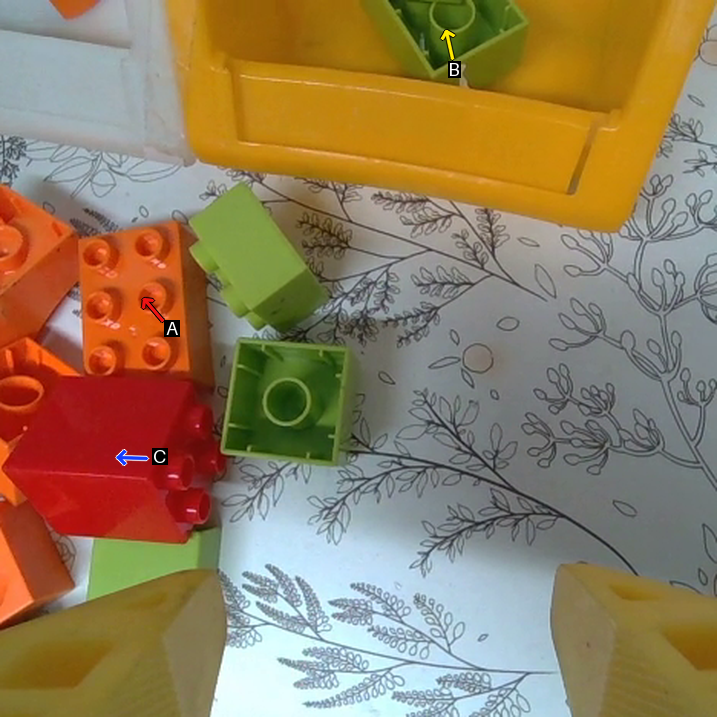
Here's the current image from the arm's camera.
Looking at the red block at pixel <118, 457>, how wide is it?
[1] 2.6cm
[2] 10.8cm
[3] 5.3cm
[3] 5.3cm
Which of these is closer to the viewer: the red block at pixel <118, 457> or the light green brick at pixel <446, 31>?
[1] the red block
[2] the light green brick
[1] the red block
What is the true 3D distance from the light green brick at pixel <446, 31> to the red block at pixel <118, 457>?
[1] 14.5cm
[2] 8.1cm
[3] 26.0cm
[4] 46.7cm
[1] 14.5cm
